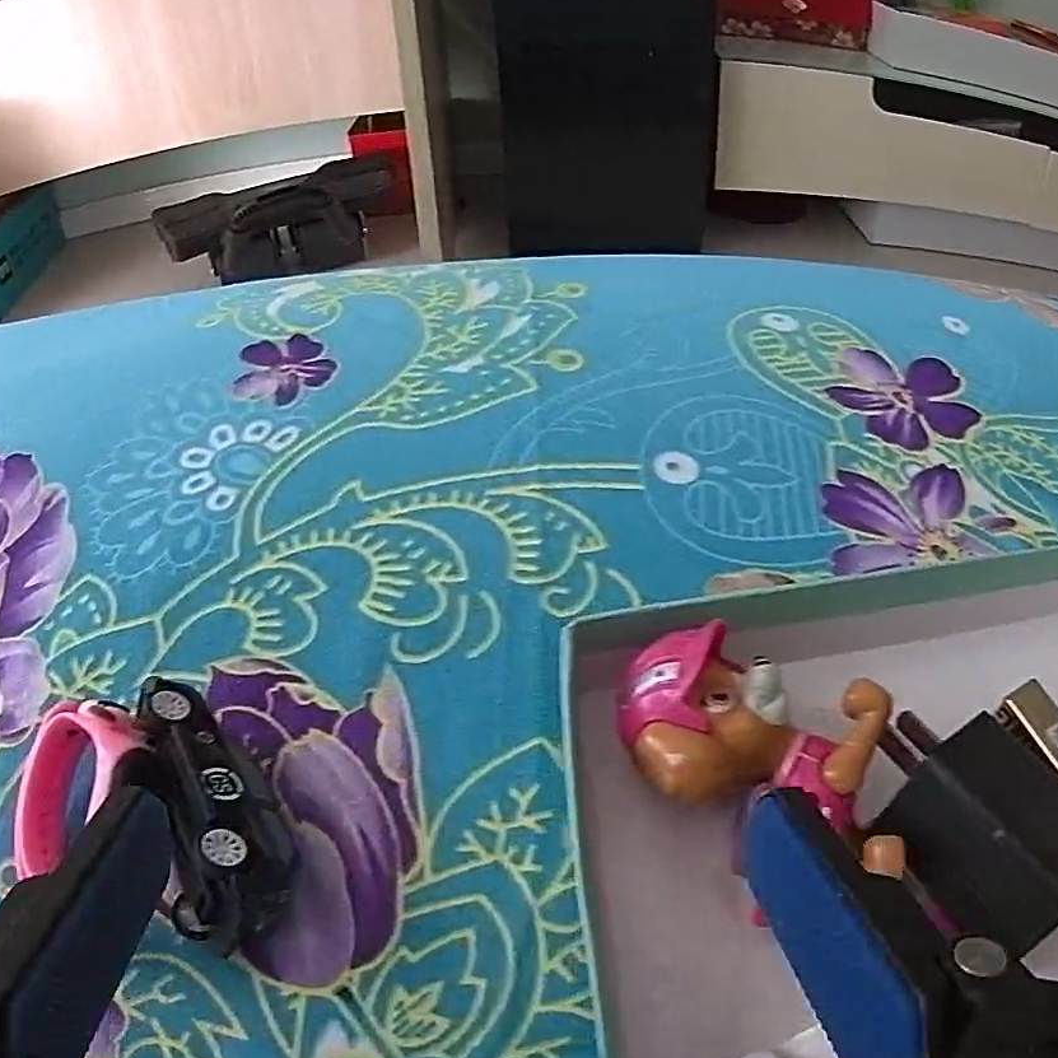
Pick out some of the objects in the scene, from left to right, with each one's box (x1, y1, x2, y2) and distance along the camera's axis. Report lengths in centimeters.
1. pink wristband: [14, 700, 145, 880], 19.2 cm
2. black toy car: [134, 677, 298, 955], 15.7 cm

